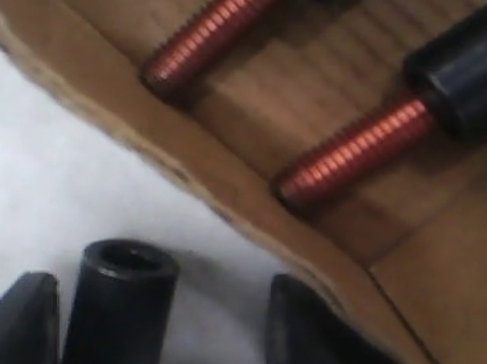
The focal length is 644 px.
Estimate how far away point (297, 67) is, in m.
0.12
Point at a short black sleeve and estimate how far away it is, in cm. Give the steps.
Location: (112, 342)
Edges: (67, 335), (159, 355)
Apparent size = √((159 − 67)² + (355 − 335)²) = 94 px
Physical size ≈ 1.7 cm
Depth = focal length × physical size / apparent size = 644 × 1.7 / 94 = 11.6 cm
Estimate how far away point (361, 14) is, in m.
0.12
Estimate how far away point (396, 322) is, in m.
0.10
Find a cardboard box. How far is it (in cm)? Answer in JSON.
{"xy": [143, 149], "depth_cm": 9.0}
